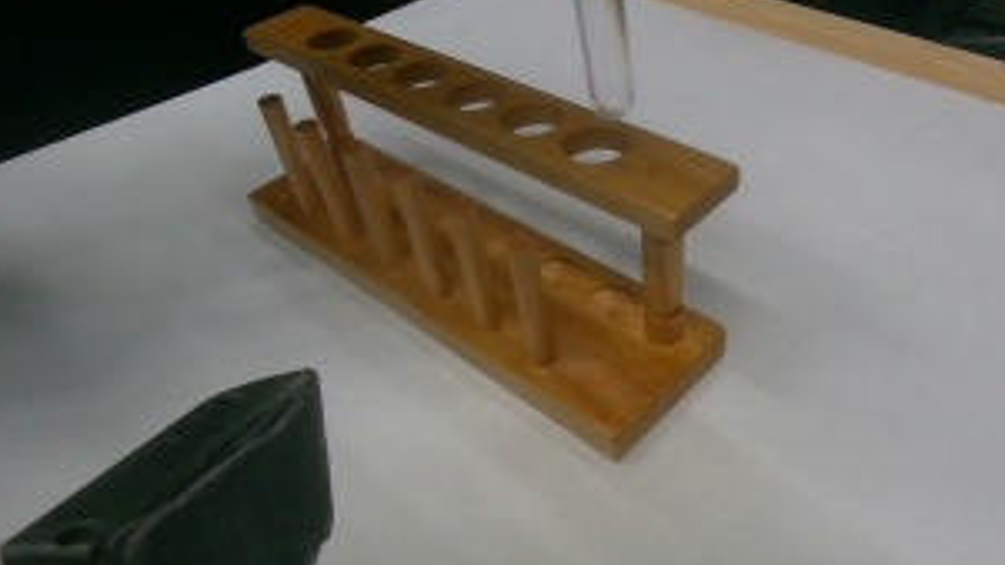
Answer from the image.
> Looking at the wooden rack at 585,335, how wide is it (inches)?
It's about 4.0 in across.
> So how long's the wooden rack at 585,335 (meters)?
It comes to about 0.203 m.
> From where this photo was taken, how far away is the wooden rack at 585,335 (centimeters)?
I'd say 27.9 cm.
